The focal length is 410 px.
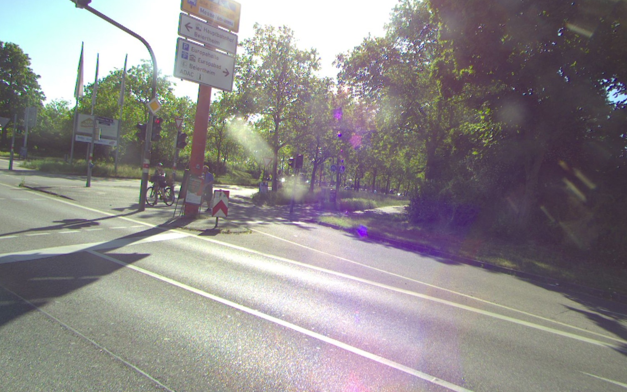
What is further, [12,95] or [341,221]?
[12,95]

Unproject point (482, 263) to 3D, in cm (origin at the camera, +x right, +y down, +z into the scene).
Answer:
(467, 179, 1110)

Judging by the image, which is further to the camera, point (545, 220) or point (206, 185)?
point (206, 185)

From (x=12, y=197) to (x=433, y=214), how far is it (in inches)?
581

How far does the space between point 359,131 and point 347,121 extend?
2.42m

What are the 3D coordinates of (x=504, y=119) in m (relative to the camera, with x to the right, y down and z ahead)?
(5.73, -2.19, 11.97)

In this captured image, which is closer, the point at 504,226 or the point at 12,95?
the point at 504,226

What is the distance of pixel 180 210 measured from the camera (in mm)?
16202

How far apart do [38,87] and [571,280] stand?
66.7 m

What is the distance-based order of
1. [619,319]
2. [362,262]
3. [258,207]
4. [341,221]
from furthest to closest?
[258,207] > [341,221] > [362,262] > [619,319]

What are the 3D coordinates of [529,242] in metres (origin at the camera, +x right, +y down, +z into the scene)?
(7.07, 1.47, 13.03)

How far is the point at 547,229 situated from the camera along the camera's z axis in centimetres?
1287

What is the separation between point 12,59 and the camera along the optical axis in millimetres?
57311

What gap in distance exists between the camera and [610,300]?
28.2 feet

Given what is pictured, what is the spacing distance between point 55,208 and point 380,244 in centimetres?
980

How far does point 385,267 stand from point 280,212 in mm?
13648

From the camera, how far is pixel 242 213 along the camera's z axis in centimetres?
1847

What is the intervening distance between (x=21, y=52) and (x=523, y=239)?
66.9 m

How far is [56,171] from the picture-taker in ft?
99.2

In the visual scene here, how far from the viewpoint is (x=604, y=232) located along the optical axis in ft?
37.7

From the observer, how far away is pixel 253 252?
908 cm

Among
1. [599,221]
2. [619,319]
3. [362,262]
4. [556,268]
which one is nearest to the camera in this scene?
[619,319]

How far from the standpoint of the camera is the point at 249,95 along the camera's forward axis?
109ft
